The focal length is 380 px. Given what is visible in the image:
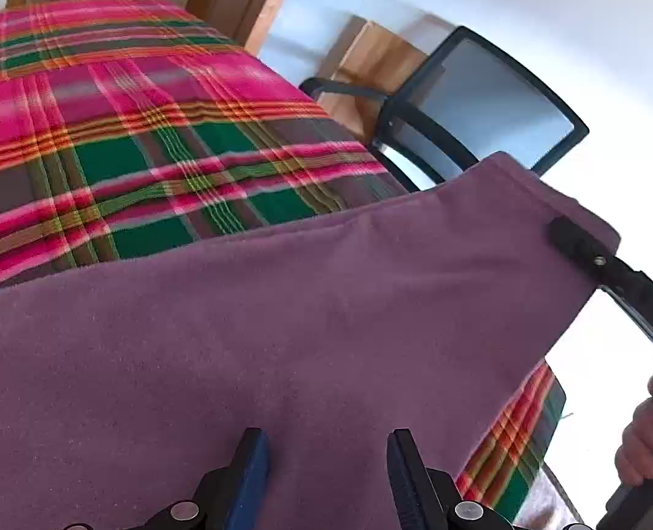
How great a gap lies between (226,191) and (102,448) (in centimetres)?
14.8

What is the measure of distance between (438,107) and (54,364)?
1039mm

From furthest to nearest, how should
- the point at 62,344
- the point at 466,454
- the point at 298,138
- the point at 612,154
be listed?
the point at 612,154, the point at 298,138, the point at 466,454, the point at 62,344

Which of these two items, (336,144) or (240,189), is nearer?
(240,189)

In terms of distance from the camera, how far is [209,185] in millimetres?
200

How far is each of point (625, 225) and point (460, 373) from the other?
935mm

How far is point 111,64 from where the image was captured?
25.3cm

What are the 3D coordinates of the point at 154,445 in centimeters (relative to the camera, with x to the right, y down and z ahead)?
(-5.4, 5.3, 9.8)

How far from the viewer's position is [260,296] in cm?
14.9

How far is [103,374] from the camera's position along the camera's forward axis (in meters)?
0.103

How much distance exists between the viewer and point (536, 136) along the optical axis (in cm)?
79.6

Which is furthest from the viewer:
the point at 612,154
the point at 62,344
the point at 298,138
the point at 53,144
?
the point at 612,154

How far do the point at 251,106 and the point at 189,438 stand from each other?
9.99 inches

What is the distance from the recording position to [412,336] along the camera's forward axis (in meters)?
0.168

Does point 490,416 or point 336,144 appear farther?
point 336,144

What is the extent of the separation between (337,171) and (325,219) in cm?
9.0

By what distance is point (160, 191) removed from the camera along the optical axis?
0.182 meters

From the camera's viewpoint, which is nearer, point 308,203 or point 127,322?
point 127,322

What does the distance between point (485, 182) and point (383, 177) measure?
0.092m

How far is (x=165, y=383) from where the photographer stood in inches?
4.35

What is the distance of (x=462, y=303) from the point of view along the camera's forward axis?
0.620ft

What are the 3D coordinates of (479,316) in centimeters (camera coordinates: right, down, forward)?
(8.1, 2.5, 18.9)

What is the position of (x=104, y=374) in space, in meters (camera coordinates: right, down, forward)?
(-0.072, 0.032, 0.103)
